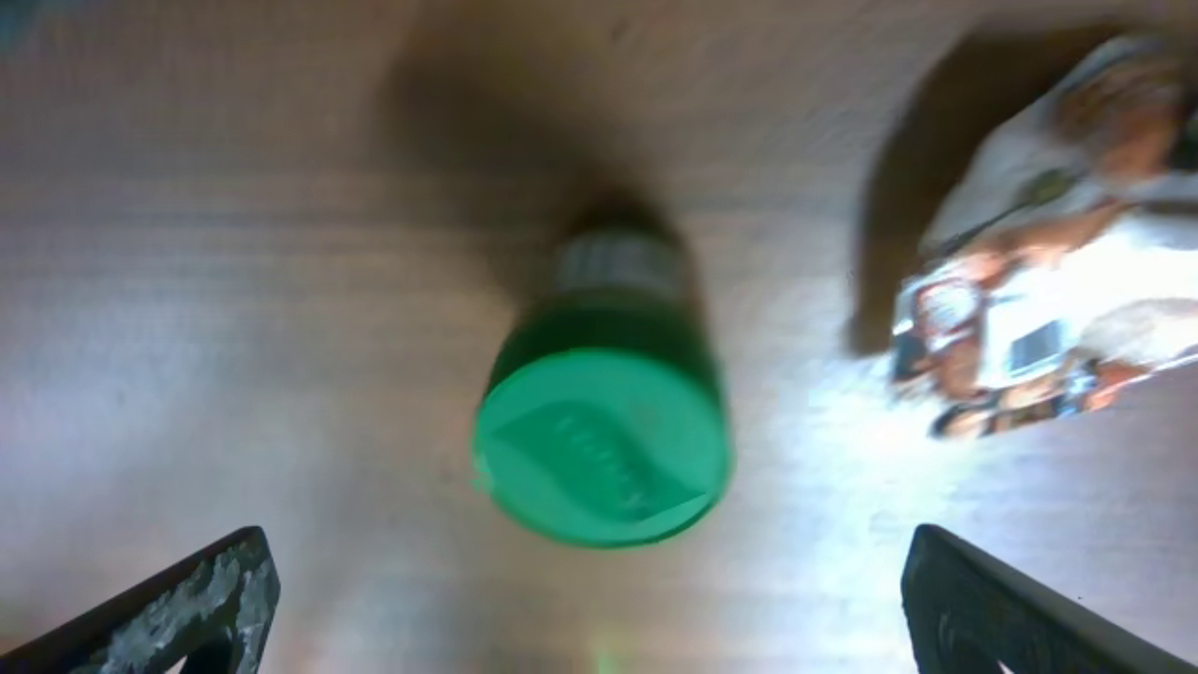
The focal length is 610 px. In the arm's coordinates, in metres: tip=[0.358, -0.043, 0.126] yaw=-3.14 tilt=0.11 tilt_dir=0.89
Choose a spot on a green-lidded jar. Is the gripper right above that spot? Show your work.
Green-lidded jar: pixel (601, 431)
Spot straight below the gripper: (609, 378)
Error right in the image: about -0.001 m
Error up in the image: about -0.016 m
Image right, in the arm's axes = (cos(yaw), sin(yaw)) = (cos(-3.14), sin(-3.14)) = (-1.000, -0.002)
Image up, in the arm's axes = (-sin(yaw), cos(yaw)) = (0.002, -1.000)
Move = error right * image right + error up * image up = -0.001 * (-1.000, -0.002) + (-0.016) * (0.002, -1.000) = (0.001, 0.016) m
Target = tip + move = (0.358, -0.043) + (0.001, 0.016) = (0.359, -0.027) m
Length of the move = sqrt(0.001^2 + 0.016^2) = 0.016 m
Lined up (within 0.02 m)? 0.016 < 0.02, so yes
